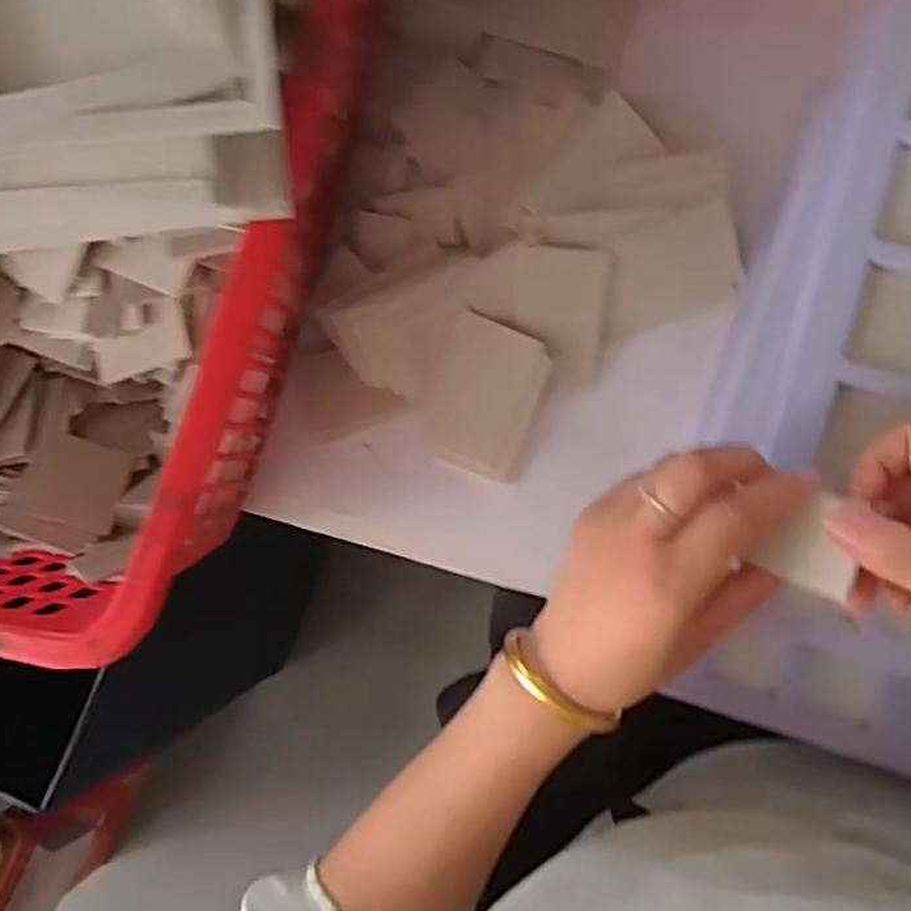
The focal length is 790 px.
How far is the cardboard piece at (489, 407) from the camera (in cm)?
49.7
